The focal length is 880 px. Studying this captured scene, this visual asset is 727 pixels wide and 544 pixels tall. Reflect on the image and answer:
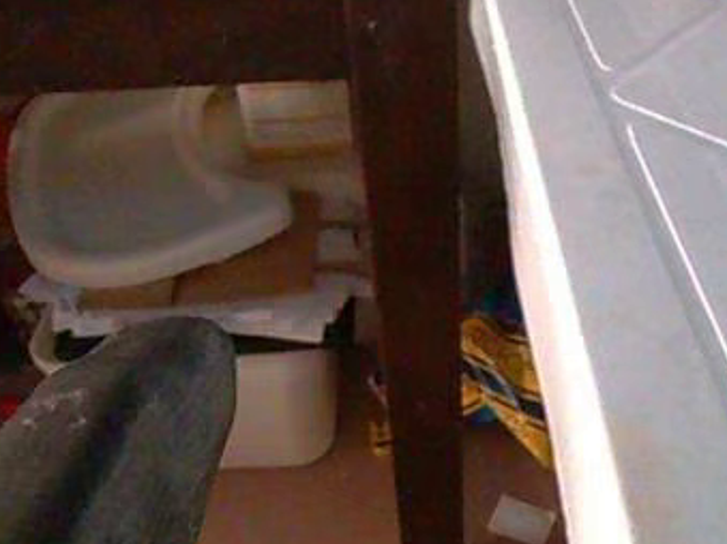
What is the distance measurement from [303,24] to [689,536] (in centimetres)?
40.7

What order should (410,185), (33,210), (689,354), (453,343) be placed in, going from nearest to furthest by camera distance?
(689,354)
(410,185)
(453,343)
(33,210)

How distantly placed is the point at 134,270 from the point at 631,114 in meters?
0.759

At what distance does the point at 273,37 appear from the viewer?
1.628ft

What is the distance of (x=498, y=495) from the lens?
990 mm

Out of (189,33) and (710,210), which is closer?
(710,210)

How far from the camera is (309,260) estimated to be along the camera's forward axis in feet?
3.170

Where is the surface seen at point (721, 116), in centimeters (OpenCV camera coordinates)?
(10.8, -4.7, 25.2)

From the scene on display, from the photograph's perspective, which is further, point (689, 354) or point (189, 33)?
point (189, 33)

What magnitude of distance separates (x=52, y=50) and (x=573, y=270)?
1.315 feet

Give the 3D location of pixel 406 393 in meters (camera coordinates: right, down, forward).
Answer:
(0.036, 0.095, 0.681)

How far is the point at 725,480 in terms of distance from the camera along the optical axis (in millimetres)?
143

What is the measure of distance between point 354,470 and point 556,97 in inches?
32.77

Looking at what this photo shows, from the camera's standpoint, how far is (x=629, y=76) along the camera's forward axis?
0.920 ft

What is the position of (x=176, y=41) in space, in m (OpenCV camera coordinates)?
(-0.101, -0.128, 0.501)

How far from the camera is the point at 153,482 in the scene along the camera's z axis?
0.079 metres

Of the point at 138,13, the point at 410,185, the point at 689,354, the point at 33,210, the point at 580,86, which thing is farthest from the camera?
the point at 33,210

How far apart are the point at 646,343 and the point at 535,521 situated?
839 mm

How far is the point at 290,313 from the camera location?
2.996ft

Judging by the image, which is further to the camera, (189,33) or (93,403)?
(189,33)

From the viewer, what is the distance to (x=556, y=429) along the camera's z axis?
18.7 centimetres

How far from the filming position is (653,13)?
0.323 meters

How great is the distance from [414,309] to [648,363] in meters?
0.455
